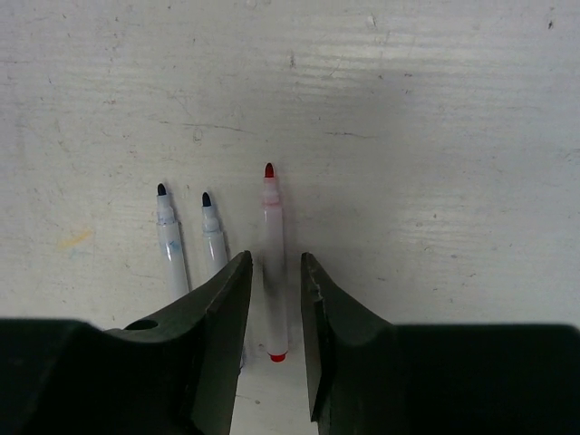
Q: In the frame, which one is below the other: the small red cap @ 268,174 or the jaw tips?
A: The jaw tips.
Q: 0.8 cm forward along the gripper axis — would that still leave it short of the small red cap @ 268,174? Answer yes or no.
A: Yes.
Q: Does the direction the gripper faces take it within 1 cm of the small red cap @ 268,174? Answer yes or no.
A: No.
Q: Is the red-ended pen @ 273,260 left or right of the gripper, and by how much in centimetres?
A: 0.1 cm to the left.
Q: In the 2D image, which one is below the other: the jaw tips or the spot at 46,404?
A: The spot at 46,404.
